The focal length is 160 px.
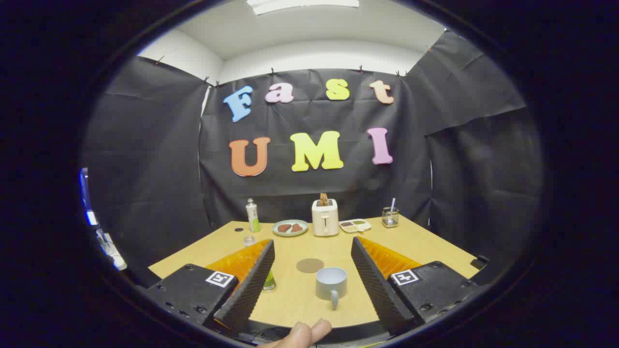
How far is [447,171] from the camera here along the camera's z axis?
784mm

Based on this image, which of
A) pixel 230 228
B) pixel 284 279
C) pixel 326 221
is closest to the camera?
pixel 284 279

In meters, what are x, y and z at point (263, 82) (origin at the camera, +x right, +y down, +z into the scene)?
(-0.427, -0.918, 1.025)

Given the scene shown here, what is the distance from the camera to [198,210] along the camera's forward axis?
90.2 centimetres

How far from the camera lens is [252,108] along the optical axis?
1029mm

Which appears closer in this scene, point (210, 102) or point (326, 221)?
point (326, 221)

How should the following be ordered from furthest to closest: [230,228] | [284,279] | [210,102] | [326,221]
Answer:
[210,102]
[230,228]
[326,221]
[284,279]

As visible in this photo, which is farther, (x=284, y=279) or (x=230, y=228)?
(x=230, y=228)

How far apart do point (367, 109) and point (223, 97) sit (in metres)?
1.202

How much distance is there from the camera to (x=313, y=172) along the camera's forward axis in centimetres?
102.5

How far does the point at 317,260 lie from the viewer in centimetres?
48.8

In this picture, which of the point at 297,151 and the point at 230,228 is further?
the point at 297,151

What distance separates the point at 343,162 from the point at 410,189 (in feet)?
1.835

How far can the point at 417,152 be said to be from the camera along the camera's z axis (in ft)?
3.185

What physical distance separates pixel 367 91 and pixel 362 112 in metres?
0.247

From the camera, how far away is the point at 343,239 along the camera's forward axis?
0.674 metres

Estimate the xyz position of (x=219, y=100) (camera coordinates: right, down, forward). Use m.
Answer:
(-0.824, -0.764, 1.006)

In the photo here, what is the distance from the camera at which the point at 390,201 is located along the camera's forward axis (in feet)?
3.284

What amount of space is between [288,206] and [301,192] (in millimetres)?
137

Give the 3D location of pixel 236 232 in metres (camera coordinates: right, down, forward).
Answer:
(-0.447, 0.363, 0.763)

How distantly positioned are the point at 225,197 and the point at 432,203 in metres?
1.580

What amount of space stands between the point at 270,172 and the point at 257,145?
0.238 m

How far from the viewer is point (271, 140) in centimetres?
103.4
